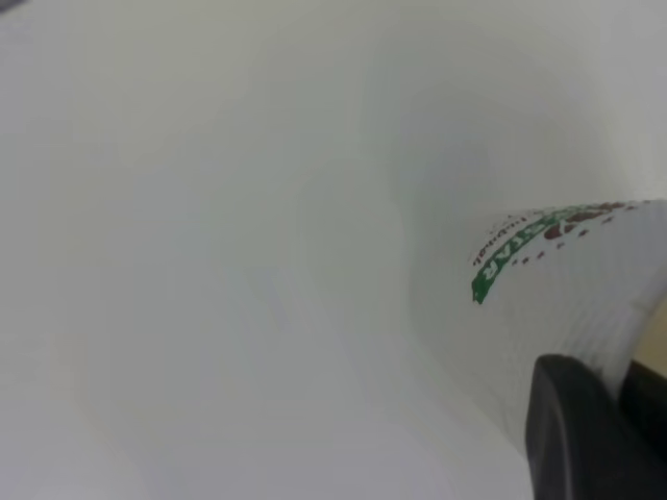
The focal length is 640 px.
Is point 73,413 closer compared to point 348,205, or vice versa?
point 348,205

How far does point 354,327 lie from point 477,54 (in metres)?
0.16

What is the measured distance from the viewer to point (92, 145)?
1.313 feet

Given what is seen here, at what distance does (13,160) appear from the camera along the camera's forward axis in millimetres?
417

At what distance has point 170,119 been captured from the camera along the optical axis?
385 millimetres

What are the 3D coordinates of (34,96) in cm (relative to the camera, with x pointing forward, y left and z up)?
(41.3, 19.6, 10.4)

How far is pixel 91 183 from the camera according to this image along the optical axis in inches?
15.75

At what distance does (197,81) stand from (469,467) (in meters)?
0.27

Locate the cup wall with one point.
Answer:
(562, 281)

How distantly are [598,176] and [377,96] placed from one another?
0.12 meters

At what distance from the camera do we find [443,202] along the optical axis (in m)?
0.34

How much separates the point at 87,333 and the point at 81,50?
17.7 centimetres

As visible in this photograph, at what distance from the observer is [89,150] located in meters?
0.40

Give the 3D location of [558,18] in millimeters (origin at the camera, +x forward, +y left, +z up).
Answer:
(324, -109, 121)

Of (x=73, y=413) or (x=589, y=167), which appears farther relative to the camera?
(x=73, y=413)

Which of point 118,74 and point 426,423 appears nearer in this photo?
point 426,423

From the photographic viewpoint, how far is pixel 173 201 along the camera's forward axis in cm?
38.4

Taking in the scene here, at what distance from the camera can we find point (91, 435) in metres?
0.40
